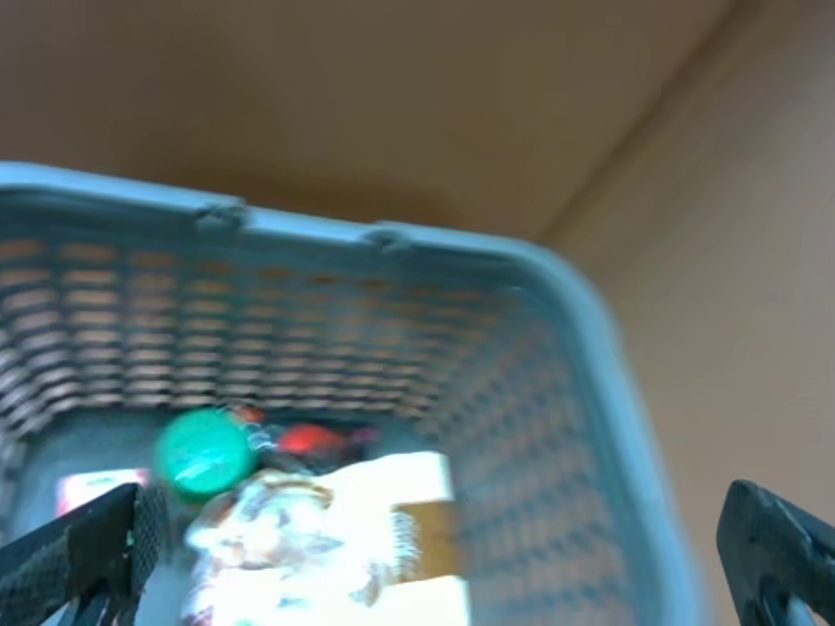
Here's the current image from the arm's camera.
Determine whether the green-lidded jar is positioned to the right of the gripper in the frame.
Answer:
No
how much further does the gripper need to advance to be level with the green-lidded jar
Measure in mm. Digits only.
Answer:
258
